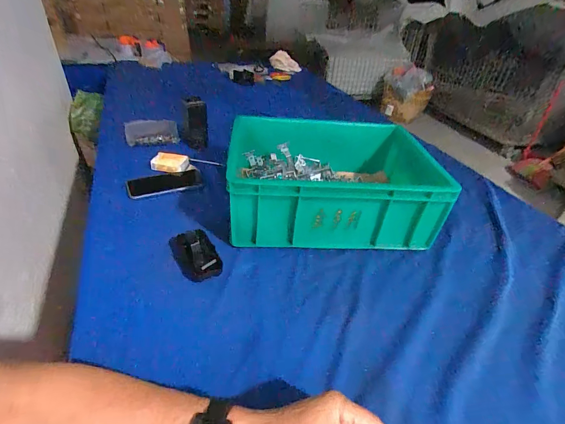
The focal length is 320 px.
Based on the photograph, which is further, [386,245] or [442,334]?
[386,245]

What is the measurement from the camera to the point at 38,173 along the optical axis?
114.3cm

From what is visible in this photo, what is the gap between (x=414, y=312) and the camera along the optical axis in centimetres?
52.7

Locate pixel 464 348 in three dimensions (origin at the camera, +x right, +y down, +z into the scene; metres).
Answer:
(0.278, 0.208, 0.485)

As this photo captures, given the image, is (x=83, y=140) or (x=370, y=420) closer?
(x=370, y=420)

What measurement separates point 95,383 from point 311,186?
375 mm

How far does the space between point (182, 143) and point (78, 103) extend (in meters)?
0.705

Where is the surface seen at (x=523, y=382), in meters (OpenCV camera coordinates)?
(0.337, 0.239, 0.444)

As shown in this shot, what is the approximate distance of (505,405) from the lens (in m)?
0.425

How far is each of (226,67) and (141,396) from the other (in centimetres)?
137.8

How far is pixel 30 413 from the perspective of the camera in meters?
0.283

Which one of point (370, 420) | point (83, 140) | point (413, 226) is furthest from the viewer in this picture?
point (83, 140)

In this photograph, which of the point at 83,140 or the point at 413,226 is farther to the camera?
the point at 83,140

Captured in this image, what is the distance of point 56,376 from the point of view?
30.7 centimetres

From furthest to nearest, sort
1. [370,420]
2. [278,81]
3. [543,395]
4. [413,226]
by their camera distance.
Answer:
[278,81] > [413,226] > [543,395] > [370,420]

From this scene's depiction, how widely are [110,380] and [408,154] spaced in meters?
0.724

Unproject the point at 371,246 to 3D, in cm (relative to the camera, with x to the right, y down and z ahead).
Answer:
(17.4, 6.6, 61.7)

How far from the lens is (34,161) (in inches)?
45.50

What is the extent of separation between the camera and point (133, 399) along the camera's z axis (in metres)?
0.312

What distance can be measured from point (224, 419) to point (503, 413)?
0.371 m

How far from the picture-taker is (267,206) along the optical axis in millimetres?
543

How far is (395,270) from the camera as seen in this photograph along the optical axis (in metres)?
0.579

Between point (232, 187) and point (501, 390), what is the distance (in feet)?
1.585
